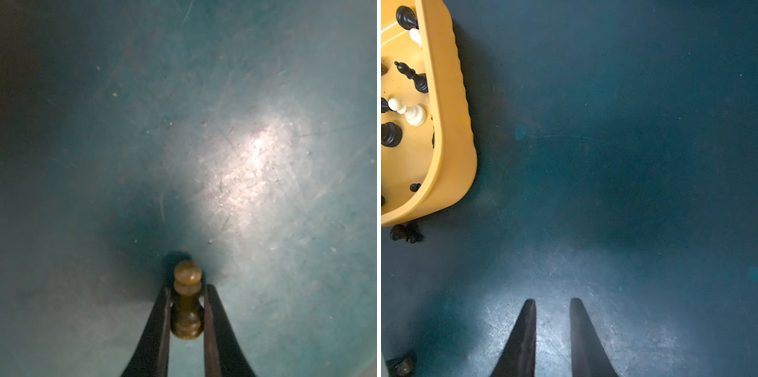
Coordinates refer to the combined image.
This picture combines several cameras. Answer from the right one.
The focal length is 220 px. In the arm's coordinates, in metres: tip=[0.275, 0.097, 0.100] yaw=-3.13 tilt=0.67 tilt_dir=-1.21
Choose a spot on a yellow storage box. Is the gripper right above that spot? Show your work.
Yellow storage box: pixel (454, 150)
Where the gripper would land: (575, 272)
Error right in the picture ≈ -0.085 m
Error up in the picture ≈ 0.089 m
Picture right, in the arm's axes = (cos(yaw), sin(yaw)) = (cos(-3.13), sin(-3.13)) = (-1.000, -0.012)
Picture up, in the arm's axes = (-sin(yaw), cos(yaw)) = (0.012, -1.000)
Move = error right × picture right + error up × picture up = -0.085 × (-1.000, -0.012) + 0.089 × (0.012, -1.000) = (0.086, -0.088) m
New position = tip + move = (0.275, 0.097) + (0.086, -0.088) = (0.361, 0.009) m
Length of the move = √(0.086² + (-0.088)²) = 0.123 m
Lined up (within 0.02 m)? 0.123 ≥ 0.02, so no
